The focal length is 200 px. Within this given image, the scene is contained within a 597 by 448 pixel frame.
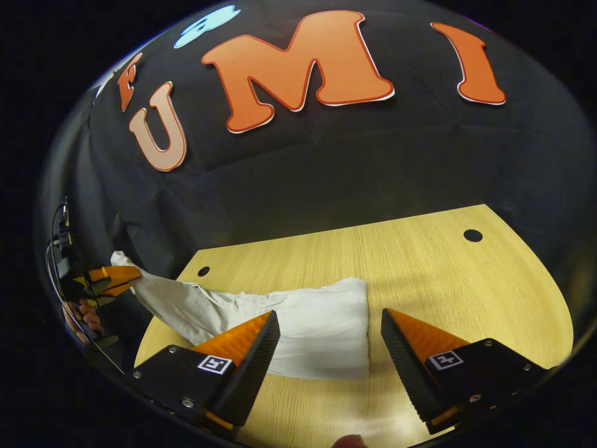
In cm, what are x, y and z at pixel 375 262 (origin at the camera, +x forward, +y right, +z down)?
(42.3, 17.7, 10.2)

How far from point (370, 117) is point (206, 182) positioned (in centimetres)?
46.8

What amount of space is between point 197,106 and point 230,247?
570mm

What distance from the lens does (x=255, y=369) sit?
80 mm

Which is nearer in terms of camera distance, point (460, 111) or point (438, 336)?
point (438, 336)

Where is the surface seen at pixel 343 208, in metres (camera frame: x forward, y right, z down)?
(0.518, 0.120, -0.047)

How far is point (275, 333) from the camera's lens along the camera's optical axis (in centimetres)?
13.3

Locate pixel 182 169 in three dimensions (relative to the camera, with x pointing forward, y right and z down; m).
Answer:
(0.505, -0.356, -0.185)

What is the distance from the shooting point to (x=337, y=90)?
11.39 inches

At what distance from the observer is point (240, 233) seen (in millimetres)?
669

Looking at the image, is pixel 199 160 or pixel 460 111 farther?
pixel 199 160

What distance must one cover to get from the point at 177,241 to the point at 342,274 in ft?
2.209

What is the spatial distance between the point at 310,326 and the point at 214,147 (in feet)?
1.632

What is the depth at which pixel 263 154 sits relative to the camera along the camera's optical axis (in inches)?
16.99

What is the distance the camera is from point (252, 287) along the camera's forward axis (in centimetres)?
50.5

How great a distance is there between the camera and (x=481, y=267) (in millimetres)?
269

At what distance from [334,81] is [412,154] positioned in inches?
9.48

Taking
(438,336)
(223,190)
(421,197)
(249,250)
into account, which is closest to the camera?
(438,336)

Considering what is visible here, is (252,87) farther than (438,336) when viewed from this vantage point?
Yes

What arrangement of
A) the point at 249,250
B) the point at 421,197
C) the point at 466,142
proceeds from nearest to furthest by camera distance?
the point at 466,142
the point at 421,197
the point at 249,250

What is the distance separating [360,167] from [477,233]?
358mm

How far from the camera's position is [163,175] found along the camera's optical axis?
537 mm

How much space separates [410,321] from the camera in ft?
0.340
